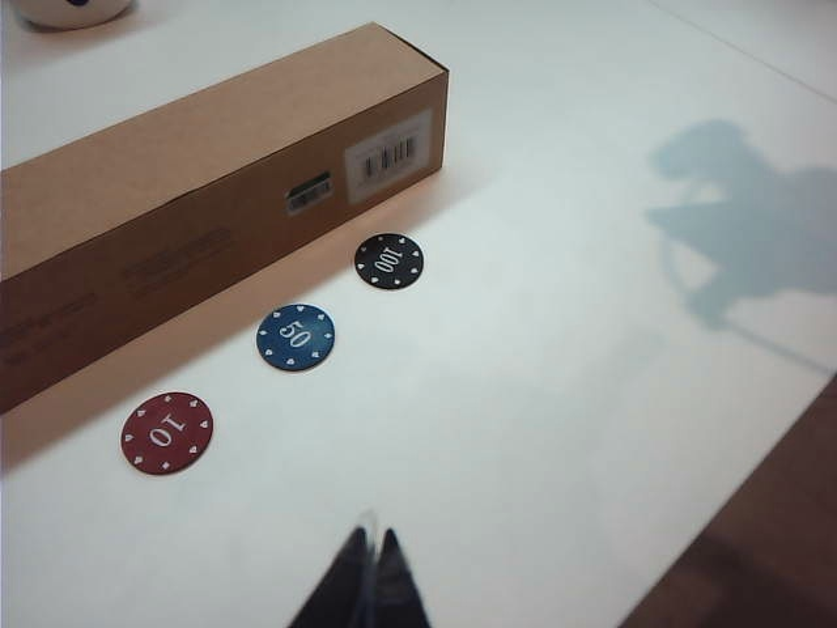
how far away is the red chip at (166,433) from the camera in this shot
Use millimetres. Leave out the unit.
266

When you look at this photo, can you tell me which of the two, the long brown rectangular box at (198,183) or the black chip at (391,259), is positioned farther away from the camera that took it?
black chip

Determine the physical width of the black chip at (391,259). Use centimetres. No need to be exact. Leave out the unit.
4

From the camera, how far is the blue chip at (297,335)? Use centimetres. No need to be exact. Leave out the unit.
30

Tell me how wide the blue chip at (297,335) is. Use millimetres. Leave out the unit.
38

